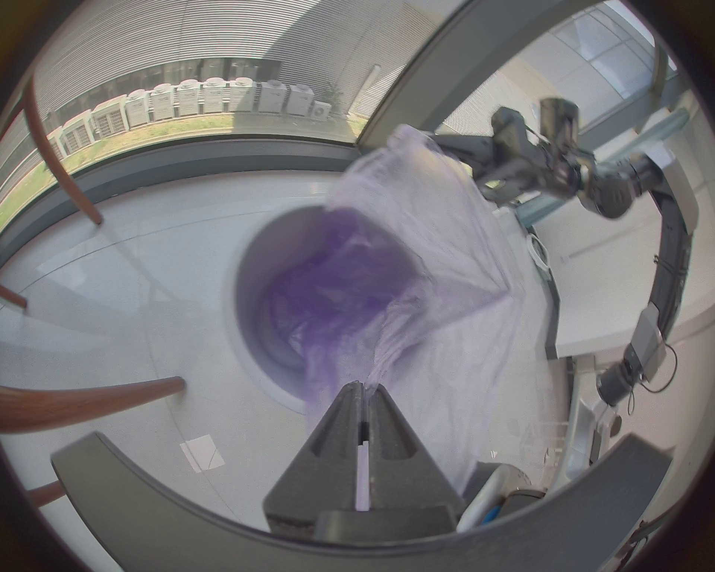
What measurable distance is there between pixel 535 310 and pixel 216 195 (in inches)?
79.32

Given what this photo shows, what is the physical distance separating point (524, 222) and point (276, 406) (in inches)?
104.55

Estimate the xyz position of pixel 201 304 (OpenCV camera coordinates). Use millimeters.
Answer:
(-292, 33, 301)

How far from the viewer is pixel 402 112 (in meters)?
0.399

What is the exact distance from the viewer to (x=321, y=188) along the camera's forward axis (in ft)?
1.685

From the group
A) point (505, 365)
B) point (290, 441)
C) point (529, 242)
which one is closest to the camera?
point (290, 441)

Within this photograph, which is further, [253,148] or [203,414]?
[253,148]

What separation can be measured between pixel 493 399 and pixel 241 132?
1.246 meters

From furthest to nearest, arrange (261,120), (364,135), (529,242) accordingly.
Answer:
(529,242) > (364,135) > (261,120)

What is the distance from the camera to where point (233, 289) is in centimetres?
13.9

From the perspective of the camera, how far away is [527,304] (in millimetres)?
1117

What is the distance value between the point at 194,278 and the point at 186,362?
6.25 inches

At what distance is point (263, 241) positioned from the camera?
7.19 inches

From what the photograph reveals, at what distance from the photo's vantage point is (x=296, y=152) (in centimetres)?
44.6

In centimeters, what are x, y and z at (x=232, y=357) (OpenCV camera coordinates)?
(-22.9, 12.9, 30.4)

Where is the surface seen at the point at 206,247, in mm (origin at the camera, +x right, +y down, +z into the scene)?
(-311, -81, 331)

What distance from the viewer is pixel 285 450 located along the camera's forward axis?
0.293m

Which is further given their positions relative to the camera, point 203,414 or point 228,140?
point 228,140

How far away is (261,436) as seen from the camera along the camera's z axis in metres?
0.284

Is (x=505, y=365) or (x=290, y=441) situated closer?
(x=290, y=441)

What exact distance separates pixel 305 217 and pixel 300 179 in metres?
0.372

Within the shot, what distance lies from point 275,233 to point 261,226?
2.9 centimetres

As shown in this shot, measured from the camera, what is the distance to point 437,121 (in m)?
0.370
